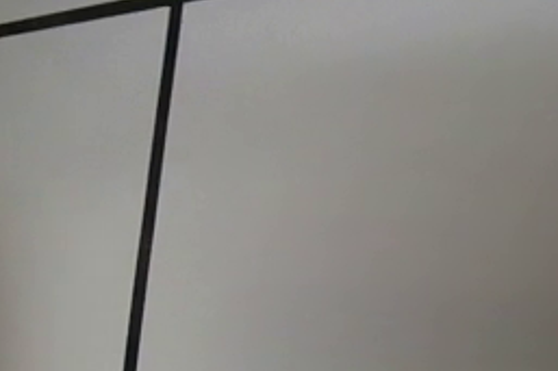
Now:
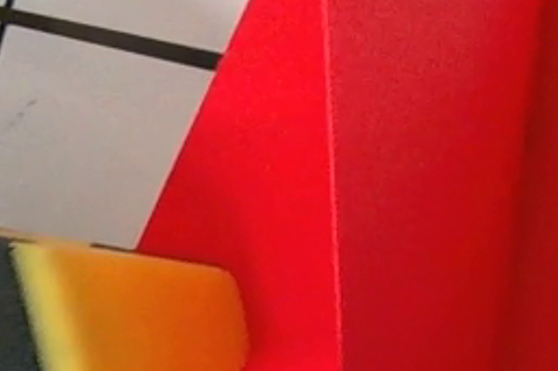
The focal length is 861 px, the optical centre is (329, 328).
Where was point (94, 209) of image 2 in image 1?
out of view
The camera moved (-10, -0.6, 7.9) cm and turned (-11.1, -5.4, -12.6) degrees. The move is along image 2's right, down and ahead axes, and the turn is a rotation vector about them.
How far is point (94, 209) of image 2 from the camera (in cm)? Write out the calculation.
Match in image 1: out of view, so can't triangulate
Depth ≈ 19.2 cm
